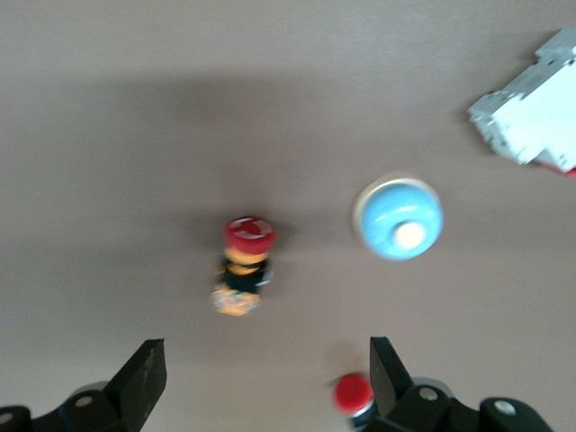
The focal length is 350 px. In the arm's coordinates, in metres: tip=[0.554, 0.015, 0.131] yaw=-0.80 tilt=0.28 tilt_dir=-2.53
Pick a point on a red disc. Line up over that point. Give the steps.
Red disc: pixel (353, 395)
Where the gripper would land: (282, 228)
Error right in the image ≈ 0.065 m
Error up in the image ≈ -0.164 m
Image right, in the arm's axes = (cos(yaw), sin(yaw)) = (cos(-0.80), sin(-0.80)) = (0.697, -0.717)
Image up, in the arm's axes = (-sin(yaw), cos(yaw)) = (0.717, 0.697)
Move = error right × image right + error up × image up = 0.065 × (0.697, -0.717) + (-0.164) × (0.717, 0.697) = (-0.072, -0.161) m
New position = tip + move = (0.554, 0.015) + (-0.072, -0.161) = (0.482, -0.146) m
Length of the move = √((-0.072)² + (-0.161)²) = 0.176 m
Lined up before moving (within 0.02 m)? 0.176 ≥ 0.02, so no
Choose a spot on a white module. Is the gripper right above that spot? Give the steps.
White module: pixel (526, 119)
Where the gripper would land: (282, 228)
Error right in the image ≈ 0.156 m
Error up in the image ≈ 0.091 m
Image right, in the arm's axes = (cos(yaw), sin(yaw)) = (cos(-0.80), sin(-0.80)) = (0.697, -0.717)
Image up, in the arm's axes = (-sin(yaw), cos(yaw)) = (0.717, 0.697)
Move = error right × image right + error up × image up = 0.156 × (0.697, -0.717) + 0.091 × (0.717, 0.697) = (0.174, -0.048) m
New position = tip + move = (0.554, 0.015) + (0.174, -0.048) = (0.728, -0.033) m
Length of the move = √(0.174² + (-0.048)²) = 0.180 m
Lined up (within 0.02 m)? 0.180 ≥ 0.02, so no
